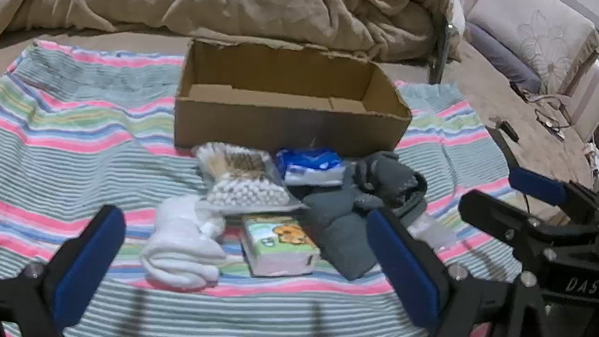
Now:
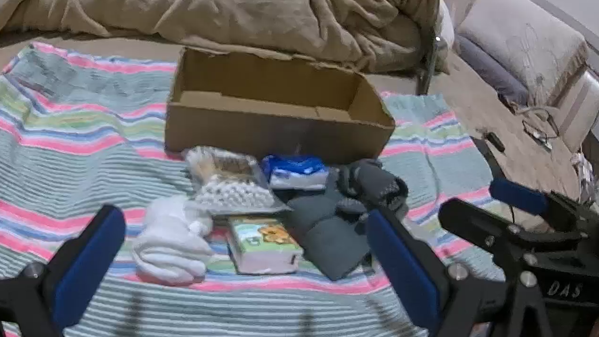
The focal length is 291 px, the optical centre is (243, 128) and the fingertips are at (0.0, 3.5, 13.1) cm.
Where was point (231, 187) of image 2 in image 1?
[244, 185]
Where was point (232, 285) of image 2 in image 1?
[247, 289]
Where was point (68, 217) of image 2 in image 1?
[76, 219]
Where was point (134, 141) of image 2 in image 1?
[143, 137]
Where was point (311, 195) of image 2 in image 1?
[327, 192]
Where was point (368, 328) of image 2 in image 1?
[387, 331]
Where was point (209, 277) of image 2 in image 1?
[223, 281]
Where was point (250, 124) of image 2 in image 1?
[262, 118]
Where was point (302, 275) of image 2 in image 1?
[319, 276]
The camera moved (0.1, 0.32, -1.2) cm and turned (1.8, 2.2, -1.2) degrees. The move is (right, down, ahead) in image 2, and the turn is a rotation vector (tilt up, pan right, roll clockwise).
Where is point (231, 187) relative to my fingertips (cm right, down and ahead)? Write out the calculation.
Match in image 1: (244, 185)
Lens distortion: small
With the camera's turn undone = (244, 185) rotated by (-1.8, -2.2, 1.2) degrees = (231, 194)
Parallax in y = 194 - 187 = 7 px, too small to triangulate
Estimated depth ≈ 23.1 cm
Right of the camera = (x - centre x) · depth / focal length = (231 - 243) · 23.1 / 291 = -1.0 cm
Down from the camera = (y - centre y) · depth / focal length = (187 - 128) · 23.1 / 291 = 4.7 cm
Offset = (right, down, depth) - fingertips = (-1.0, 4.7, 23.1) - (0.0, 3.5, 13.1) = (-1.0, 1.2, 10.0) cm
Between the fingers? no
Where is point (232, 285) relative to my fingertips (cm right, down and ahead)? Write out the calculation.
Match in image 1: (247, 289)
Lens distortion: too large to triangulate
Estimated depth ≈ 17.9 cm
Right of the camera ≈ -0.7 cm
Down from the camera ≈ 10.8 cm
Offset = (right, down, depth) - fingertips = (-0.7, 10.8, 17.9) - (0.0, 3.5, 13.1) = (-0.7, 7.3, 4.8) cm
Between the fingers? no
